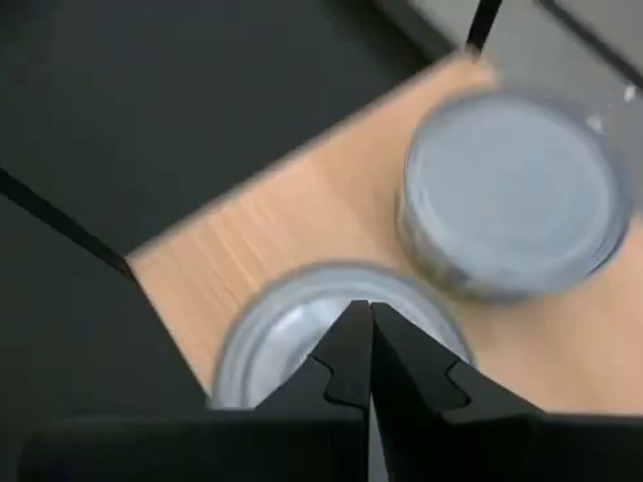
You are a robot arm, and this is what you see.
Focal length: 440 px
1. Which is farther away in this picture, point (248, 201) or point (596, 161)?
point (248, 201)
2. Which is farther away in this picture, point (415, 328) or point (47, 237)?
point (47, 237)
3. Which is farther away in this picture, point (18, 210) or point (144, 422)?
point (18, 210)
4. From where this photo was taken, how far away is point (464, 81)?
8.6 inches
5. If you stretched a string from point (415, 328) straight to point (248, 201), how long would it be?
4.9 inches
